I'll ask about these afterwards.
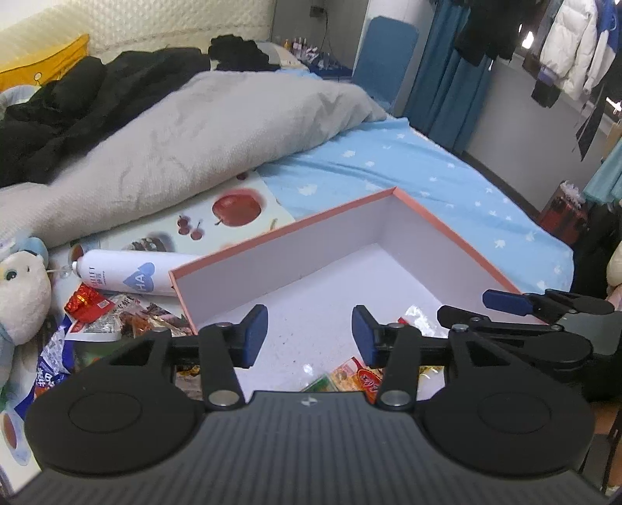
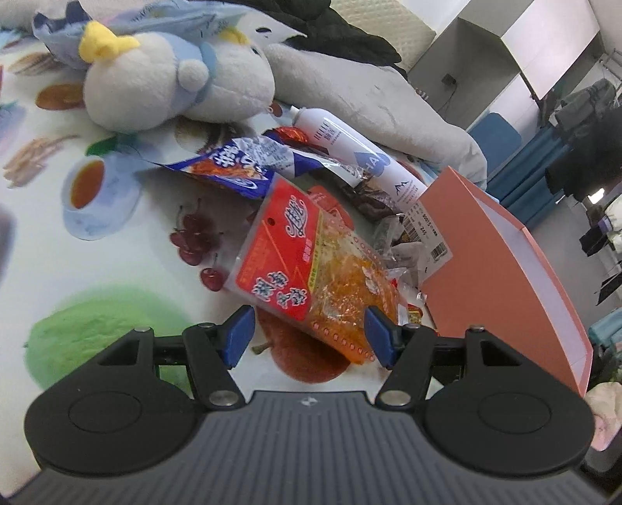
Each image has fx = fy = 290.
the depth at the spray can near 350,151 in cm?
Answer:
37.2
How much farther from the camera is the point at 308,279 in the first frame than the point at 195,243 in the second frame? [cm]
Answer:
21.9
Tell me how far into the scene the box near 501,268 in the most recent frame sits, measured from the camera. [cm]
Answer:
24.0
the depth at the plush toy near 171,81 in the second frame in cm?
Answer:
19.2
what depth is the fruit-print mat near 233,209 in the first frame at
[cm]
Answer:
49.5
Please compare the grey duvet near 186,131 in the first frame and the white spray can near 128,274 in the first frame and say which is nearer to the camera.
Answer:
white spray can
